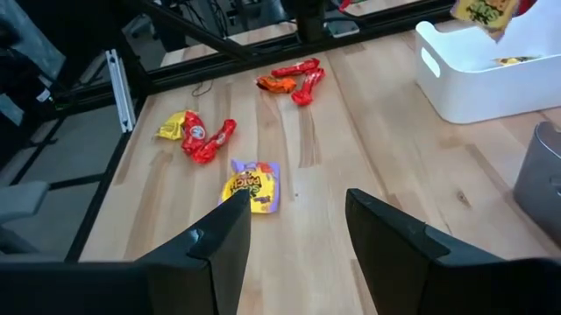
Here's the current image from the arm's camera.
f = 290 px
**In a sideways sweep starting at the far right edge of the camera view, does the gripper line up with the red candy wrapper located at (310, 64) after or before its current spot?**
Before.

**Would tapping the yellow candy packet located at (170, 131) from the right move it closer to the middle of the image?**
No.

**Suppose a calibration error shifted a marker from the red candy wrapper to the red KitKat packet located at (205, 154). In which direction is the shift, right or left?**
Left.

